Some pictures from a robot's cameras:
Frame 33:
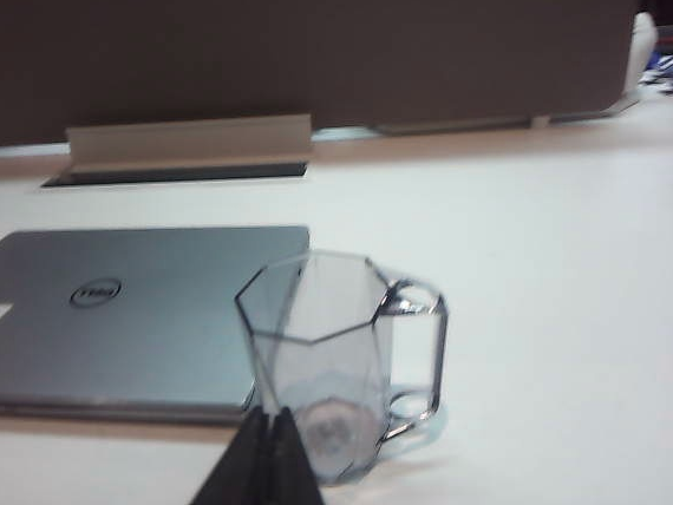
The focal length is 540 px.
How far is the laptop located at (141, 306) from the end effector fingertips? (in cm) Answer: about 35.7 cm
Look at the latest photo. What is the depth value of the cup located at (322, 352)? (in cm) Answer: about 24.8 cm
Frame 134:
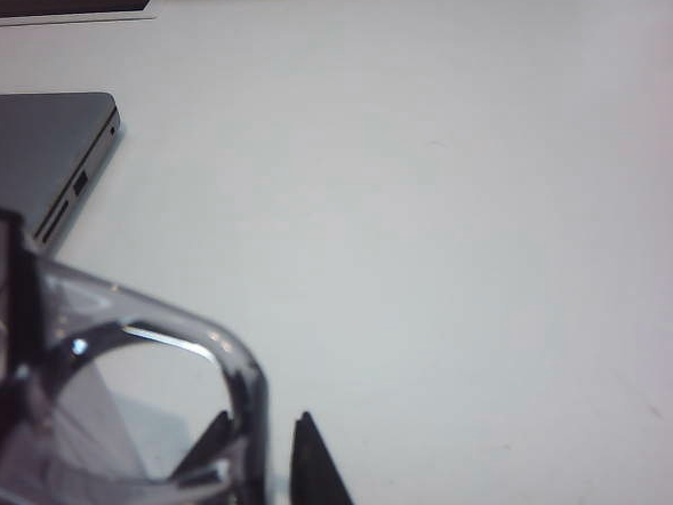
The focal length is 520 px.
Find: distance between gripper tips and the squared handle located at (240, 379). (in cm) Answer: about 8.0 cm
